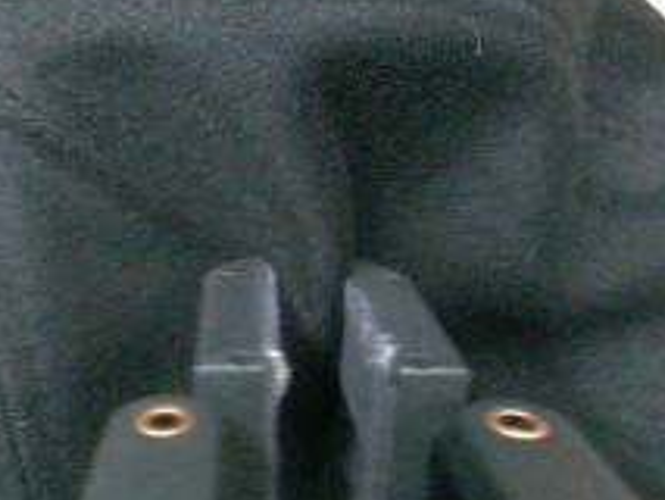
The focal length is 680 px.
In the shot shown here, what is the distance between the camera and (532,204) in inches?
5.05

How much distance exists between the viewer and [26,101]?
0.10 m

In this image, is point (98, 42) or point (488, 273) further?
point (488, 273)

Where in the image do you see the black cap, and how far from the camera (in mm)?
[88,148], 108 mm

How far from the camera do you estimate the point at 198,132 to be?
0.11 m

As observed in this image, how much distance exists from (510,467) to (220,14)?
0.08 meters

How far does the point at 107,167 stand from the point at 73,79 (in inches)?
0.58

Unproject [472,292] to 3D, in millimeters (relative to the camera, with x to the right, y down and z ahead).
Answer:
(25, 8, 131)

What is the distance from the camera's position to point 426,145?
0.413ft

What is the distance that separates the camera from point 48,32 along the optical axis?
0.11 m

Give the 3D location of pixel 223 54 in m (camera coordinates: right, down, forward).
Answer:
(-0.017, -0.030, 0.105)

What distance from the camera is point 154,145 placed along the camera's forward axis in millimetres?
109

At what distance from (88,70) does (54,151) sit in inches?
0.55

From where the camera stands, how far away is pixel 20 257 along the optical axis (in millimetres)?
100

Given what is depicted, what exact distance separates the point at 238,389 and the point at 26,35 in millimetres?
71

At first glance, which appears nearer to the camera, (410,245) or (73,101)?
(73,101)

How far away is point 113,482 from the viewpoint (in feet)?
0.19
